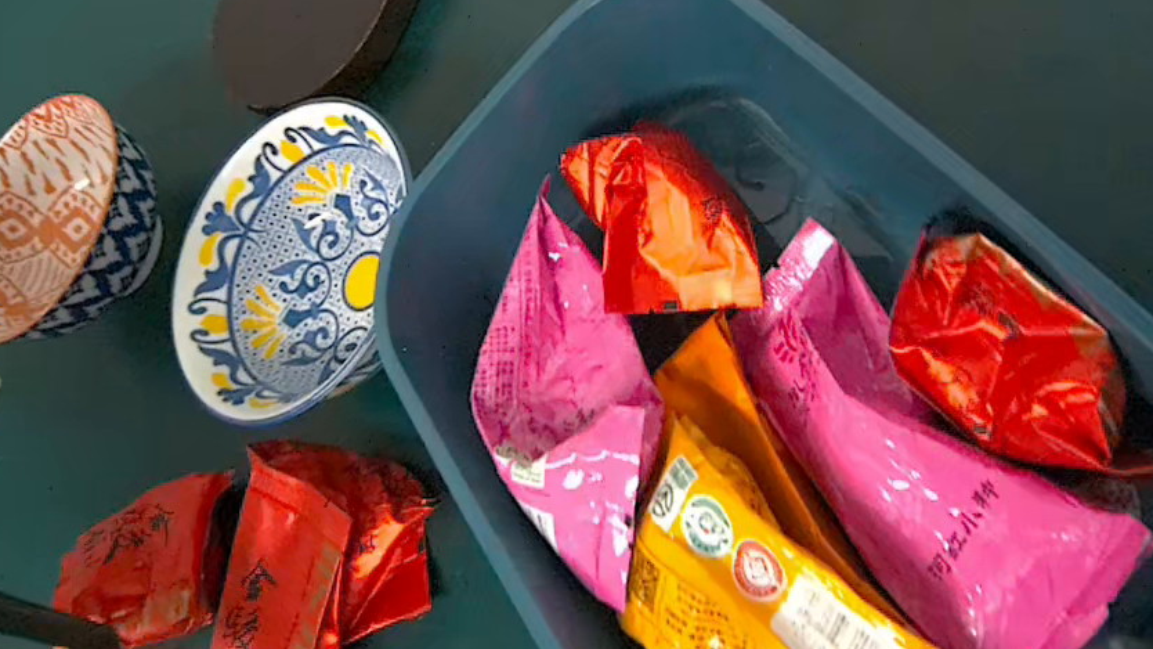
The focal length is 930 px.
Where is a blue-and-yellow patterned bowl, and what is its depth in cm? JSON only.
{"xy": [278, 263], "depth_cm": 41.2}
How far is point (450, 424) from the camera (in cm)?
30.3
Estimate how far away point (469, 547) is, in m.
0.349
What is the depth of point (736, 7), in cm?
30.1
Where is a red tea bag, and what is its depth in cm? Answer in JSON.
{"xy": [278, 609], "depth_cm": 34.2}
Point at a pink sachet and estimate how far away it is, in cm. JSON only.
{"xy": [564, 396], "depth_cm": 29.4}
